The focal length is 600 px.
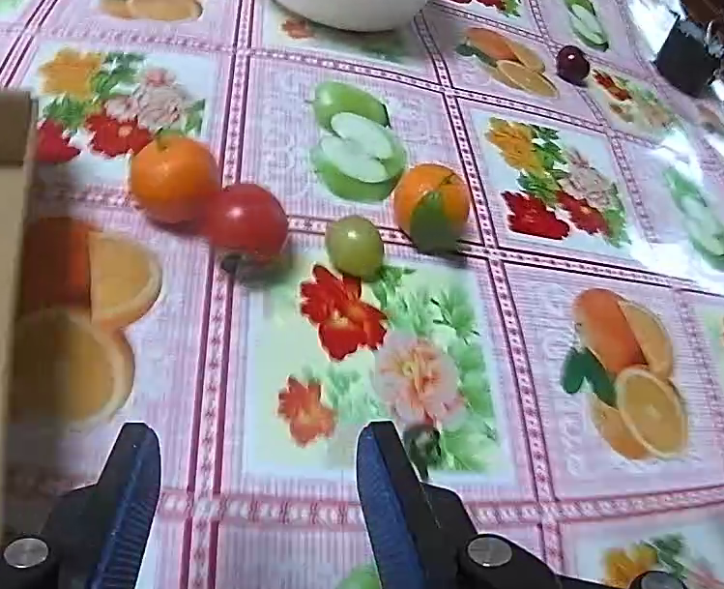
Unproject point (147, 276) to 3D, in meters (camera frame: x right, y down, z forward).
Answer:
(-0.079, -0.007, 0.210)

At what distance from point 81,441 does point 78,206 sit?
0.331 feet

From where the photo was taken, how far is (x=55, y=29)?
27.8 centimetres

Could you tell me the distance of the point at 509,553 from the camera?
0.080 metres

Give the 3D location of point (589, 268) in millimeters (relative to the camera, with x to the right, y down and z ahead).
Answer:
(117, -13, 290)

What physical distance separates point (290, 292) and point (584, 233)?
17.1 centimetres

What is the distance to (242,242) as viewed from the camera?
208 mm

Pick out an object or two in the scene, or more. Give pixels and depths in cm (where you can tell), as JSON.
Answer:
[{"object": "fruit-print tablecloth", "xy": [383, 327], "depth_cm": 23.0}, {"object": "cardboard tray", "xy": [15, 248]}]

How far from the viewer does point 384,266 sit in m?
0.249

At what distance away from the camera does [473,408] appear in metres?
0.221

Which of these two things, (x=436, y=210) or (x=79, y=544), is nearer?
(x=79, y=544)

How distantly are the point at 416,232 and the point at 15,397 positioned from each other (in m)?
0.167

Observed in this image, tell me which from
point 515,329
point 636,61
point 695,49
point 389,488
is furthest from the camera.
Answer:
point 636,61

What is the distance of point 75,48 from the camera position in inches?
10.75

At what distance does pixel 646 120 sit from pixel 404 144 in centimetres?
23.5

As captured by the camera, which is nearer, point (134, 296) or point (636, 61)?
point (134, 296)

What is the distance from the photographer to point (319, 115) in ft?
0.964

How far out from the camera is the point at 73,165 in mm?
230
